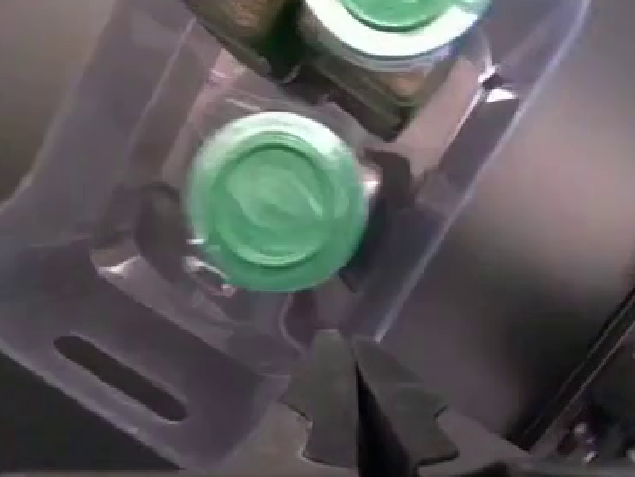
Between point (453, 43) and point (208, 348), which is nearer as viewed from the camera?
point (453, 43)

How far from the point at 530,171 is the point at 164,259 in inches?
6.59

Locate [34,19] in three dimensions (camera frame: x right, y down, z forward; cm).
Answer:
(-13.1, -10.1, 25.2)

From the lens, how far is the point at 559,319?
0.792 ft

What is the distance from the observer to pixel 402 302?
24.8 centimetres

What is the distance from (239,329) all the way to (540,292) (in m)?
0.14

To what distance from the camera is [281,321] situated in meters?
0.26

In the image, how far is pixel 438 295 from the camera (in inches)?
9.70

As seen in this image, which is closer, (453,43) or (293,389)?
(293,389)

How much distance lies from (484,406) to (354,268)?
0.280 feet

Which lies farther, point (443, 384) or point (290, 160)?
point (443, 384)

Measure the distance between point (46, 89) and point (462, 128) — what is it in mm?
190

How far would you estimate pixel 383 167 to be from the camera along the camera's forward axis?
0.797 feet

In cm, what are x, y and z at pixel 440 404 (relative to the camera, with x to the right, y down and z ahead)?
(1.6, 2.2, 7.4)

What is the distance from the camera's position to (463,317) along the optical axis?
246 millimetres

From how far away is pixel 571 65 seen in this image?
9.09 inches

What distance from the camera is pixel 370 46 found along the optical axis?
13.0 centimetres
